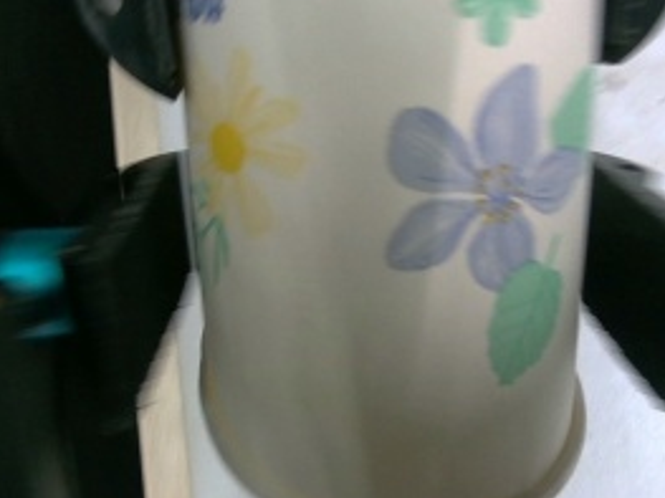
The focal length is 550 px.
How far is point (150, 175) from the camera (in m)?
0.095
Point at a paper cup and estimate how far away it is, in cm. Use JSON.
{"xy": [393, 31], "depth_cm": 6.4}
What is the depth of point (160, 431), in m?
0.163
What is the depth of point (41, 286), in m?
0.072
